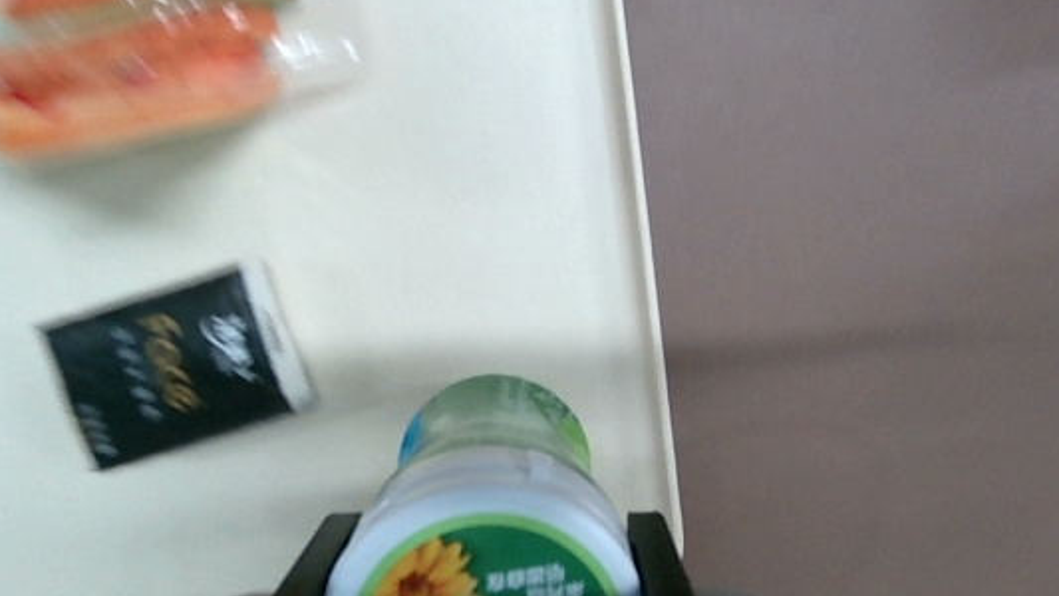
If the goal is to get the black packet at (179, 366) farther from the photo's vertical midline, should I tap its left or right side?
A: left B: right
B
Which edge of the photo, right or left, is the black packet at (179, 366) nearer to?
A: left B: right
A
